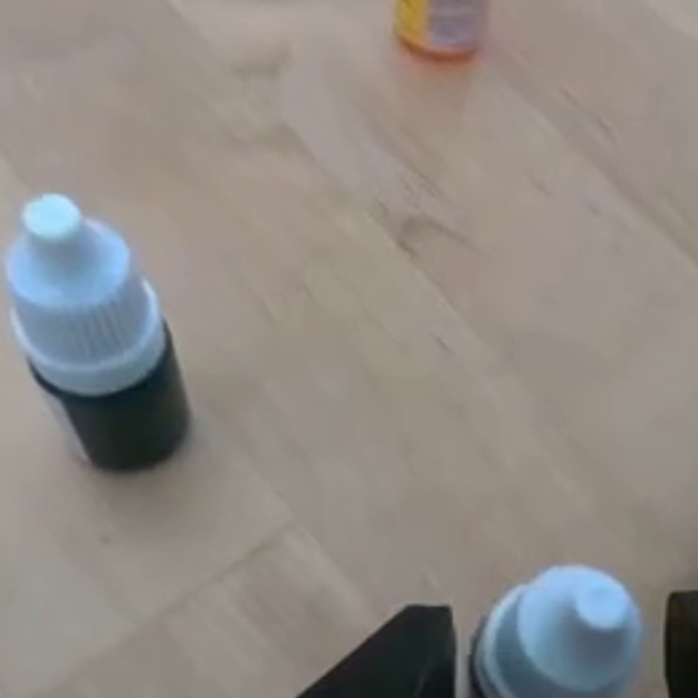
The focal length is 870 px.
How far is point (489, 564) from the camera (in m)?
0.137
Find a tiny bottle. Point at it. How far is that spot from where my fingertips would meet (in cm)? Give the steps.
Where the fingertips would meet: at (564, 623), depth ~ 10.9 cm
Tiny bottle: at (87, 322), depth ~ 10.3 cm
Forward = object depth - fingertip depth = 10.3 - 10.9 = -0.6 cm
Right of the fingertips ~ -5.7 cm
Down from the fingertips ~ -3.7 cm
Straight-line distance = sqrt(forward**2 + right**2 + down**2) = sqrt((-0.6)**2 + (-5.7)**2 + (-3.7)**2) = 6.8 cm
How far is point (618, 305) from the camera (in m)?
0.163
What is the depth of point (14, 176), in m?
0.154
